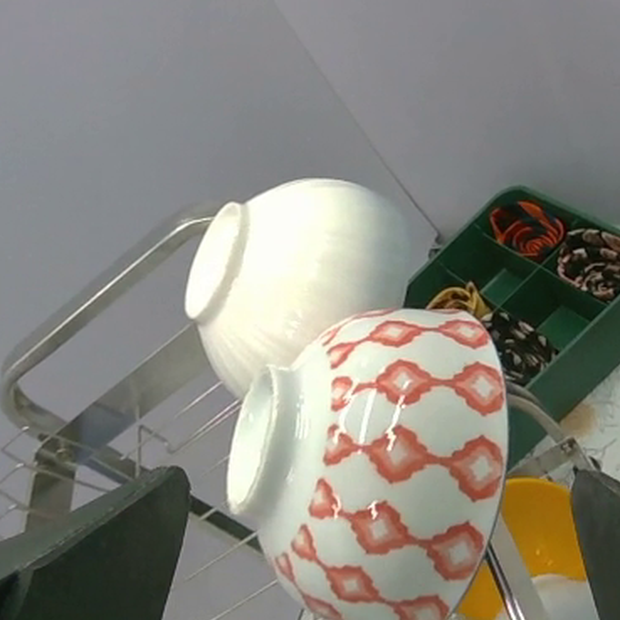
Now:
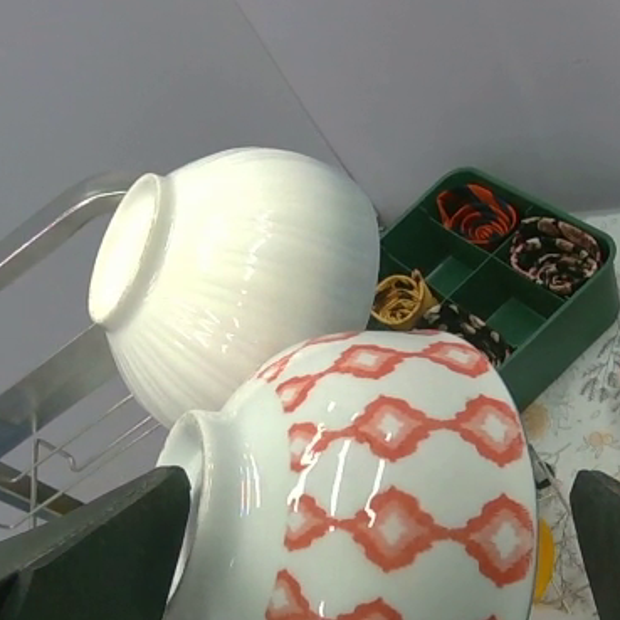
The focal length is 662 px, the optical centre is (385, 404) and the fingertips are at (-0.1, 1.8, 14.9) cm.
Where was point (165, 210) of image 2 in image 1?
[244, 229]
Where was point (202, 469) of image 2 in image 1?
[271, 406]
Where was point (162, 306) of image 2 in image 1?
[242, 302]
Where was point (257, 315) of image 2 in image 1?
[314, 306]
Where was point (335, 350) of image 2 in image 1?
[372, 324]
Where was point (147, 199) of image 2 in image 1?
[230, 221]
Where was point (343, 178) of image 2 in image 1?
[387, 199]
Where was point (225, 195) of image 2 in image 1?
[289, 216]
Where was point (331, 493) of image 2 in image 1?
[360, 426]
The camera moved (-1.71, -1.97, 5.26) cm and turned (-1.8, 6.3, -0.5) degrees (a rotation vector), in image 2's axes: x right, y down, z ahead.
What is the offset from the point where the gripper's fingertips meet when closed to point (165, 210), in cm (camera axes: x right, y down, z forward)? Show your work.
Match in image 1: (244, 229)
Lens distortion: small
Corrected for the turn = (244, 229) rotated by (1.8, -6.3, 0.5) degrees = (166, 199)
Shift in y = 199 - 210 = -11 px
Pixels from centre = 199 - 404 = -205 px
Depth = (focal length · move down - pixels from centre · move ahead) / shift = (662 · (-1.97) - (-205) · 5.26) / (-11) = (-1304.14 - (-1078.3)) / (-11) = -225.84 / (-11) = 20.5 cm
Right of the camera = (x - centre x) · depth / focal length = (165 - 385) · 20.5 / 662 = -6.8 cm
Down from the camera = (y - centre y) · depth / focal length = (210 - 404) · 20.5 / 662 = -6.0 cm
Offset = (right, down, depth) - fingertips = (-6.8, -6.0, 20.5) - (-0.1, 1.8, 14.9) = (-6.7, -7.8, 5.6) cm
Is that point where the fingertips would close? no
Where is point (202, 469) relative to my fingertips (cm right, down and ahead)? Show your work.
Match in image 1: (271, 406)
Lens distortion: small
Corrected for the turn = (271, 406) rotated by (1.8, -6.3, 0.5) degrees = (194, 384)
Shift in y = 384 - 469 = -85 px
Pixels from centre = 384 - 404 = -20 px
Depth = (focal length · move down - pixels from centre · move ahead) / shift = (662 · (-1.97) - (-20) · 5.26) / (-85) = (-1304.14 - (-105.2)) / (-85) = -1198.94 / (-85) = 14.1 cm
Right of the camera = (x - centre x) · depth / focal length = (202 - 385) · 14.1 / 662 = -3.9 cm
Down from the camera = (y - centre y) · depth / focal length = (469 - 404) · 14.1 / 662 = 1.4 cm
Offset = (right, down, depth) - fingertips = (-3.9, 1.4, 14.1) - (-0.1, 1.8, 14.9) = (-3.8, -0.4, -0.8) cm
Is that point where the fingertips would close? maybe
